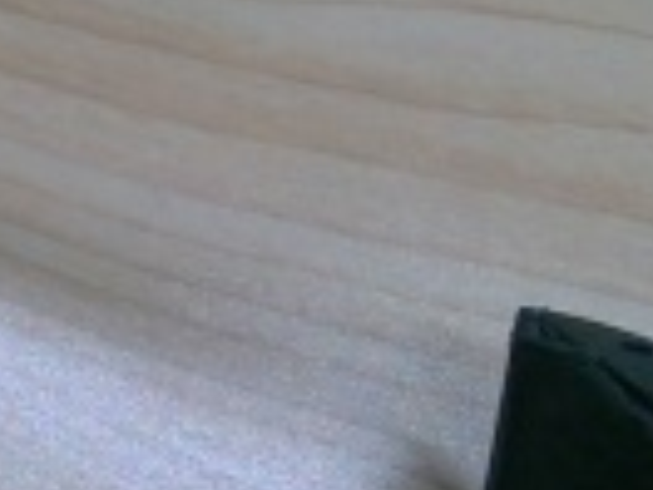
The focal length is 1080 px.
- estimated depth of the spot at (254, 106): 13 centimeters
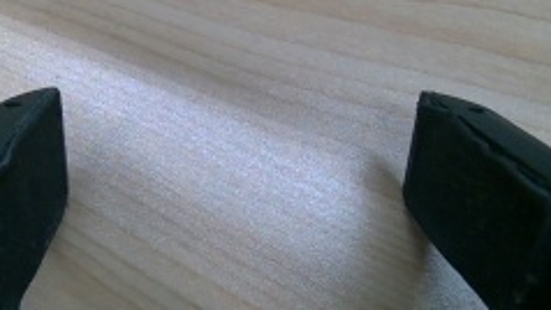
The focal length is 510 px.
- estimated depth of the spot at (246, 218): 10 centimeters
